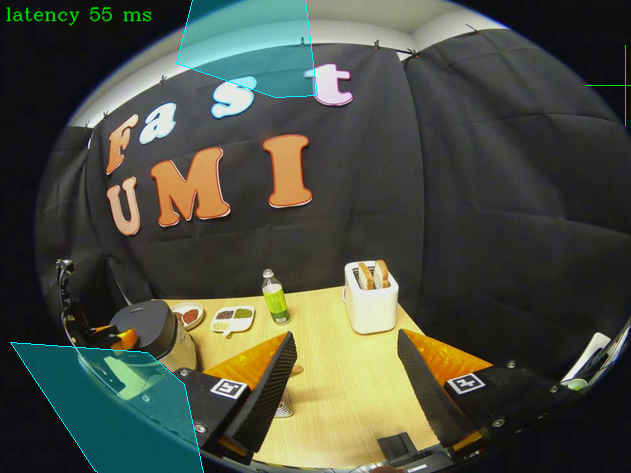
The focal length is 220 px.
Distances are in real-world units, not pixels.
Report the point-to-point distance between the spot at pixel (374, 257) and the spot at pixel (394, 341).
0.482m.
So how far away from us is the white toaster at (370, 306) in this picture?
0.496m.
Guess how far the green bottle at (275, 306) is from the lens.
0.627m.
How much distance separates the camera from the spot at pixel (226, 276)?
0.876m.
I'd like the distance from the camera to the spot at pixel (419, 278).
0.953m.
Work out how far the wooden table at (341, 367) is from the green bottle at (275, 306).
0.301m.
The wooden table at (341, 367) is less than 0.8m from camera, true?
Yes.
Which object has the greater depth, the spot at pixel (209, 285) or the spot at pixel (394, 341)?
The spot at pixel (209, 285).
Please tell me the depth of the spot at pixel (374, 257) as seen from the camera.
0.904m.
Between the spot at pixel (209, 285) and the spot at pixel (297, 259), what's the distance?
0.451m.
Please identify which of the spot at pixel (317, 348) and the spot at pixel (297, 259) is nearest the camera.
The spot at pixel (317, 348).
